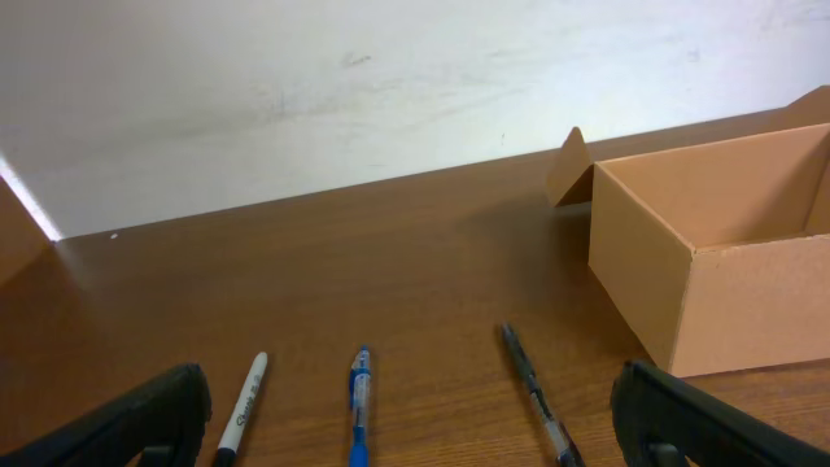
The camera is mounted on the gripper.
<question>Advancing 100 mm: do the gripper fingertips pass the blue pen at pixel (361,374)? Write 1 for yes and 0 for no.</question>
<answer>0</answer>
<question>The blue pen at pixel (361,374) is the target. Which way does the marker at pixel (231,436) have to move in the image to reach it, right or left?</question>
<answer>Right.</answer>
